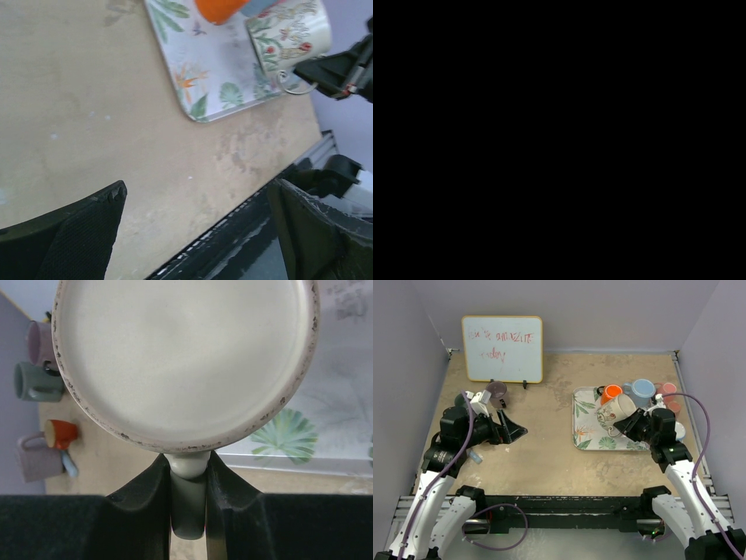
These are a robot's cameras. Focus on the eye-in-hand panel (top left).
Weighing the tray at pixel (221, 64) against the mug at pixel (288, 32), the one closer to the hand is the mug.
